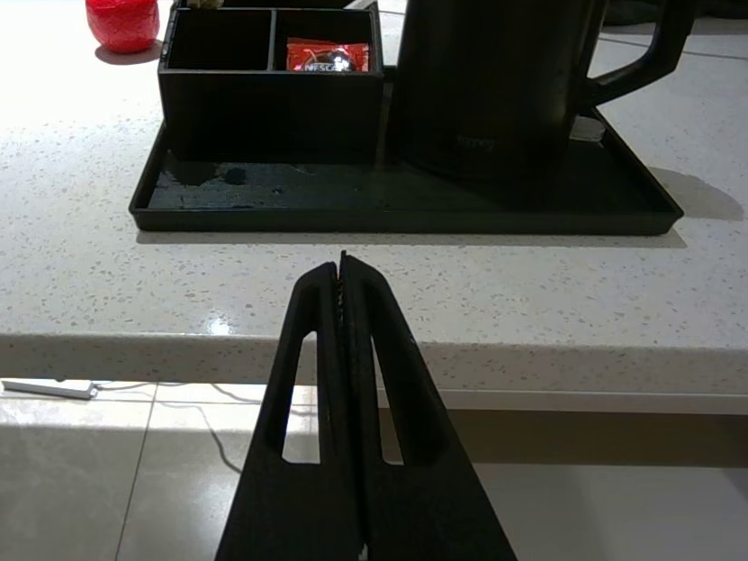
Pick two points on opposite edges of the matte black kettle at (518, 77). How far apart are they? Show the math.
True size: about 17.6 cm
Opposite edges: (397, 77), (661, 77)
Size in pixels = 661 - 397 = 264 px
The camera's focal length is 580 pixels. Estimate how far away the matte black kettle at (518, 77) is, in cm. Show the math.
Depth = focal length * true size / size in pixels = 580 * 17.6 / 264 = 38.7 cm
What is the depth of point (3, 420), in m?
1.354
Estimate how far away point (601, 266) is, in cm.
35.5
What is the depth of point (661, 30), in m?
0.368
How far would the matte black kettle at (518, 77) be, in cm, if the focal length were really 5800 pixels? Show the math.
Depth = focal length * true size / size in pixels = 5800 * 17.6 / 264 = 386.7 cm
